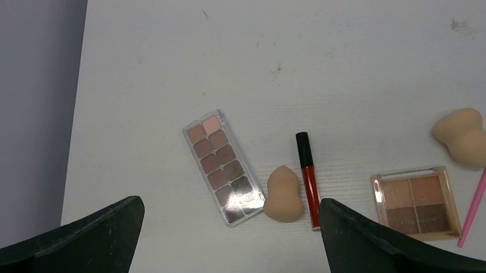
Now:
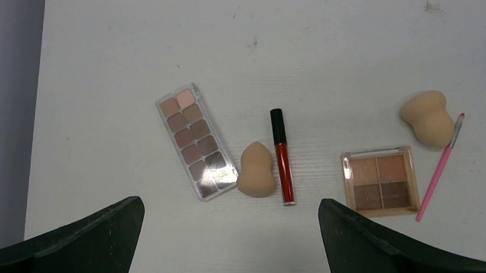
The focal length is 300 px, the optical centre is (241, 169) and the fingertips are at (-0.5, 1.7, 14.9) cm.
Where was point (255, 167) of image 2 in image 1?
[282, 192]
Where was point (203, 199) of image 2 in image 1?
[229, 225]
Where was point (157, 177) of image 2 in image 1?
[184, 202]
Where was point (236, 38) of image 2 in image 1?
[260, 65]
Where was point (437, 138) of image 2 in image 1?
[475, 157]
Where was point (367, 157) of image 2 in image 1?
[399, 178]
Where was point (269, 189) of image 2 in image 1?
[296, 213]
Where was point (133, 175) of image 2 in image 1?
[160, 201]
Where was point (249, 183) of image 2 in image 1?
[276, 207]
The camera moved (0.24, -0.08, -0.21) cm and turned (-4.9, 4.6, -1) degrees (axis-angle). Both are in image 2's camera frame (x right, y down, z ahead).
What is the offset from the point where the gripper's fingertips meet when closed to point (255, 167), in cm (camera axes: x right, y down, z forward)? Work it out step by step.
Match in image 1: (282, 192)
Lens distortion: small
Corrected for the turn = (282, 192) rotated by (4.9, -4.6, 1) degrees = (257, 167)
Disparity in x = 257 - 255 = 2 px, too small to triangulate
Depth by eye ~ 29.5 cm
Right of the camera = (x - centre x) * depth / focal length = (255 - 241) * 29.5 / 300 = 1.4 cm
Down from the camera = (y - centre y) * depth / focal length = (167 - 169) * 29.5 / 300 = -0.2 cm
Offset = (right, down, depth) - fingertips = (1.4, -0.2, 29.5) - (-0.5, 1.7, 14.9) = (1.9, -1.9, 14.6) cm
Between the fingers? no
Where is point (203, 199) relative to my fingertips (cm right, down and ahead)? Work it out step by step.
Match in image 1: (229, 225)
Lens distortion: small
Corrected for the turn = (229, 225) rotated by (4.9, -4.6, 1) degrees = (204, 199)
Disparity in x = 204 - 203 = 1 px, too small to triangulate
Depth by eye ~ 32.7 cm
Right of the camera = (x - centre x) * depth / focal length = (203 - 241) * 32.7 / 300 = -4.1 cm
Down from the camera = (y - centre y) * depth / focal length = (199 - 169) * 32.7 / 300 = 3.3 cm
Offset = (right, down, depth) - fingertips = (-4.1, 3.3, 32.7) - (-0.5, 1.7, 14.9) = (-3.6, 1.6, 17.8) cm
Between the fingers? no
